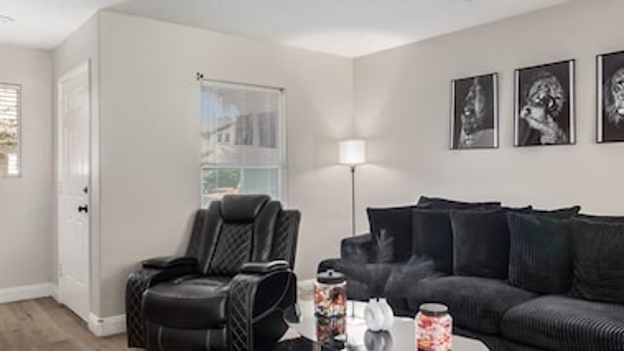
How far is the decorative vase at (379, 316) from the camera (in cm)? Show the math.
Edge pixels: (379, 298), (379, 330)
Physical size ≈ 15.5 cm
Apparent size = 330 - 298 = 32 px
Focal length ≈ 490 px
Distance = focal length * physical size / apparent size = 490 * 15.5 / 32 = 237.3 cm
